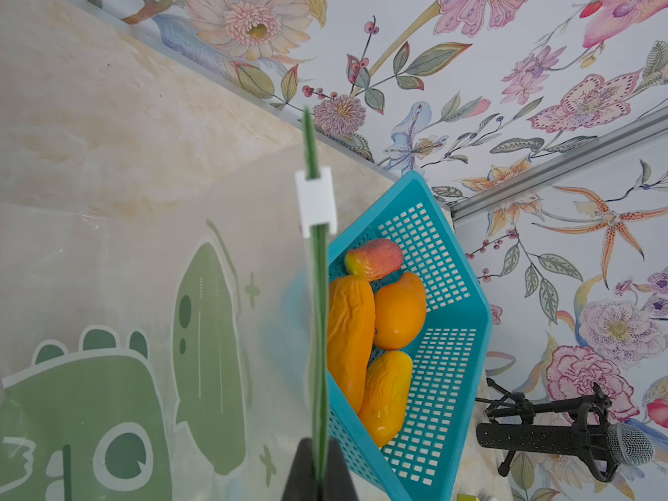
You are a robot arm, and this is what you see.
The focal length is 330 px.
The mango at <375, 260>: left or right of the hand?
That's right.
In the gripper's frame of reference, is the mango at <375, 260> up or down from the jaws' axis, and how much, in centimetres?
The up/down move of the end effector in its own frame that lines it up with the mango at <375, 260> is 10.7 centimetres down.
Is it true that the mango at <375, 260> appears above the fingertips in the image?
Yes.
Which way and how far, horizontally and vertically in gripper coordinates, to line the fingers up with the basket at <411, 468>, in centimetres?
Shift 10.3 centimetres to the right and 26.7 centimetres down.
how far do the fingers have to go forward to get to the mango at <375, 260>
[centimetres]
Approximately 35.2 centimetres.
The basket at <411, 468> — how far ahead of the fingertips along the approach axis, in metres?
Around 0.178 metres forward.
